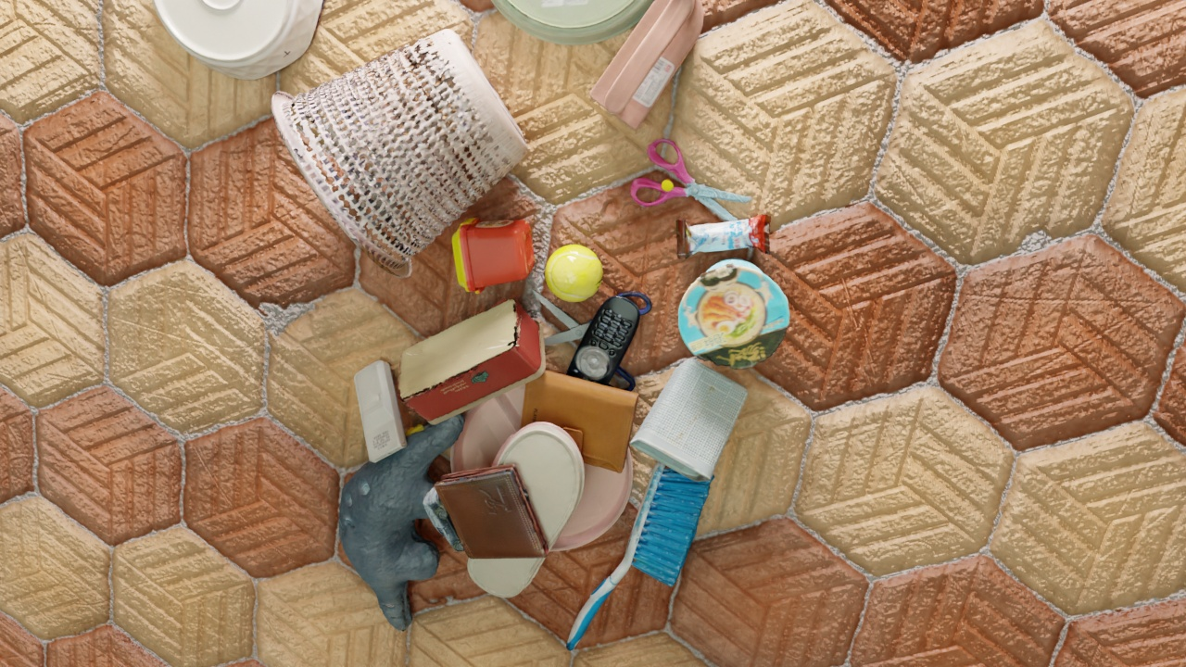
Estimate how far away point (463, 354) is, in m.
0.946
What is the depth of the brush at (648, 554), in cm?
105.8
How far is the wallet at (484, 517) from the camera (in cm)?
98.7
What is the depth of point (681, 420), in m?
0.909
